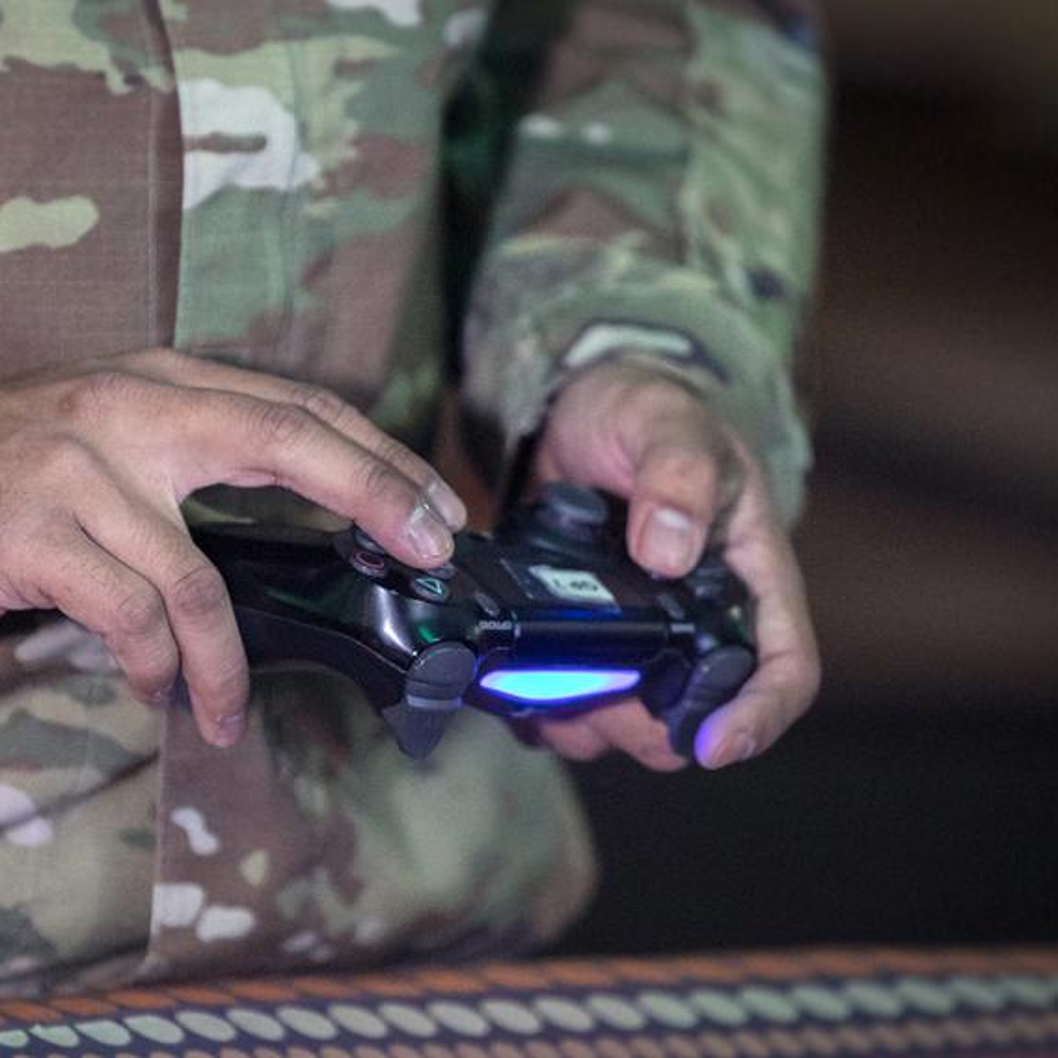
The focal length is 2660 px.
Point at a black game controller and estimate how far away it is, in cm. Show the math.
Location: (496, 619)
Edges: (233, 596), (753, 647)
Apparent size = √((753 - 233)² + (647 - 596)²) = 522 px
Physical size ≈ 14.3 cm
Depth = focal length × physical size / apparent size = 2660 × 14.3 / 522 = 72.9 cm
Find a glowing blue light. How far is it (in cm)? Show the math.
Location: (557, 684)
Edges: (483, 686), (641, 678)
Apparent size = √((641 - 483)² + (686 - 678)²) = 158 px
Physical size ≈ 4.4 cm
Depth = focal length × physical size / apparent size = 2660 × 4.4 / 158 = 74.1 cm
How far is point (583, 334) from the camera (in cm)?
90.8
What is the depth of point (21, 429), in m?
0.72
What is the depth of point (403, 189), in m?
0.85
